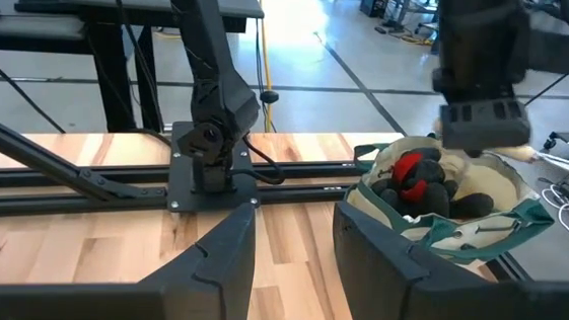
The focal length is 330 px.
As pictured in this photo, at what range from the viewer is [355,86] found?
2967mm

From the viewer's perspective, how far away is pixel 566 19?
0.835 feet

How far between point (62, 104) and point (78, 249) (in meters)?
2.190

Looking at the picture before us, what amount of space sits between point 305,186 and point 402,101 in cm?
261.0

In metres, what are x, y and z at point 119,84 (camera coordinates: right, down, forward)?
(-0.431, -0.197, 0.831)

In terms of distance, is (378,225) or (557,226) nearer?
(378,225)

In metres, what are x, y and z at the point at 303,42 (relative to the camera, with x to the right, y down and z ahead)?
(0.211, -1.327, 3.702)

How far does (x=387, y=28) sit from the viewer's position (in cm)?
456.5

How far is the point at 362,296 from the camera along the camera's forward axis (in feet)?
0.275

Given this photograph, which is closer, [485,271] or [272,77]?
[485,271]

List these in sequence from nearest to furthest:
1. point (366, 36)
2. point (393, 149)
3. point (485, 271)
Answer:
point (393, 149)
point (485, 271)
point (366, 36)

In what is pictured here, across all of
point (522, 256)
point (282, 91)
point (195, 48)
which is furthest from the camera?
point (282, 91)

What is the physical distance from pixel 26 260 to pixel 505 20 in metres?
0.522

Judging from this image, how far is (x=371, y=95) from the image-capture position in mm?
2852

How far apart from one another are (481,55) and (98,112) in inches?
90.50

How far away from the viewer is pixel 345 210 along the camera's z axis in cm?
10.0

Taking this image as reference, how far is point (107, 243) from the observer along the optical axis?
39.4 cm

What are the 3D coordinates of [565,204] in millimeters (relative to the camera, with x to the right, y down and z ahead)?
(1669, 262, 2036)

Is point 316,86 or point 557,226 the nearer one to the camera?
point 557,226

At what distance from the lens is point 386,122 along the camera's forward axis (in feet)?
8.362

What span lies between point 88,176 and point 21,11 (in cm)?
67.3

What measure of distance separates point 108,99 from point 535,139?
9.840 ft

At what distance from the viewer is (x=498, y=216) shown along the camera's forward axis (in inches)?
13.04
